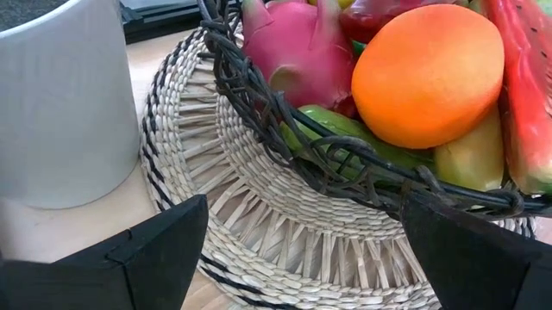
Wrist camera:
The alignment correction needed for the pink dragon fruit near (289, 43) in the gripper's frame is 0.2 inches left and 2.5 inches up.
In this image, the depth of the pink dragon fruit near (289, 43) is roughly 6.9 inches.
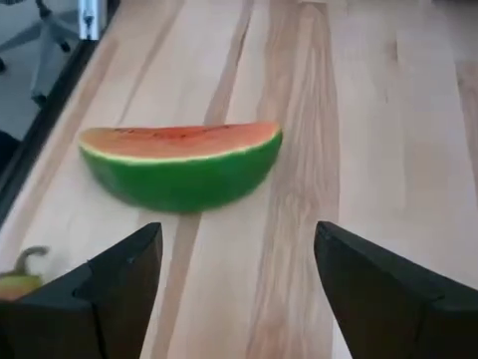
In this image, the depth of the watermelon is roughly 7.6 inches.
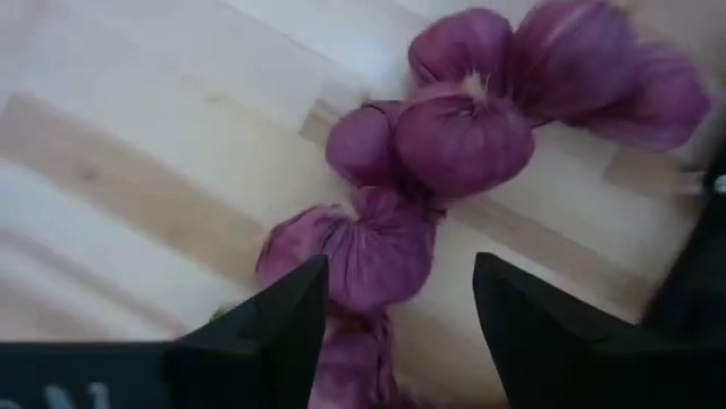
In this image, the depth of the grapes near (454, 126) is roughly 5.2 inches.
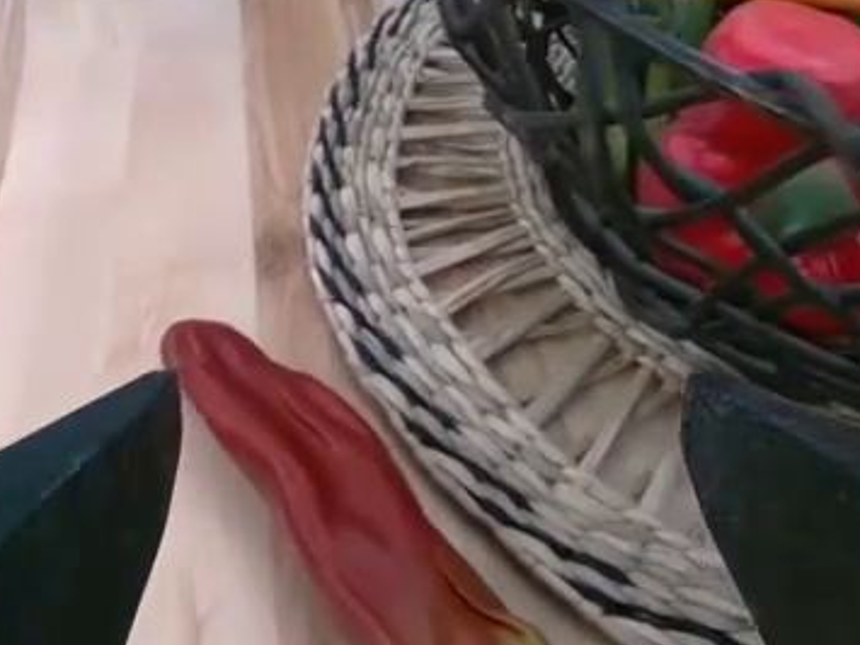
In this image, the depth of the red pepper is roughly 6.4 inches.
